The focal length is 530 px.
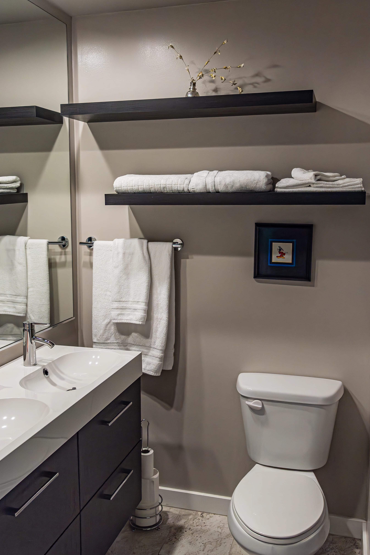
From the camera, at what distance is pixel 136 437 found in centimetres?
229

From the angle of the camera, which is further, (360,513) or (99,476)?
(360,513)

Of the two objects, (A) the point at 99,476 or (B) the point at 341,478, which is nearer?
(A) the point at 99,476

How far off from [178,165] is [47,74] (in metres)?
0.71

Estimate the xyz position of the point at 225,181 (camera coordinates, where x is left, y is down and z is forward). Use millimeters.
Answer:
(-165, -394, 2199)

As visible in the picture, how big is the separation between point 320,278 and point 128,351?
91 cm

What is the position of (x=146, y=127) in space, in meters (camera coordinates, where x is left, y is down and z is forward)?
(0.18, -0.69, 2.49)

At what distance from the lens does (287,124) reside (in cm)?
232

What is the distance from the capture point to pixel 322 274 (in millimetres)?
2351

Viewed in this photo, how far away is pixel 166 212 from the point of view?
2.51 m

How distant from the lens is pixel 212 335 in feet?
8.29

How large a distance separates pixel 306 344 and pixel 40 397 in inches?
48.0

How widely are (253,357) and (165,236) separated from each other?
27.8 inches

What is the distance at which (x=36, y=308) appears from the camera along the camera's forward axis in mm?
2372

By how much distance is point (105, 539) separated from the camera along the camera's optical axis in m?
2.00

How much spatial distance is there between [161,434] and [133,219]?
109cm

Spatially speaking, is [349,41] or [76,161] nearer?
[349,41]

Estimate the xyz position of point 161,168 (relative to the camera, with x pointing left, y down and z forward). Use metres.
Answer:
(0.11, -0.50, 2.48)

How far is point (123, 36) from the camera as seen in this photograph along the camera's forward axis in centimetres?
247

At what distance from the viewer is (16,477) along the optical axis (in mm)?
1407

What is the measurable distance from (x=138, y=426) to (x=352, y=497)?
1.05 meters
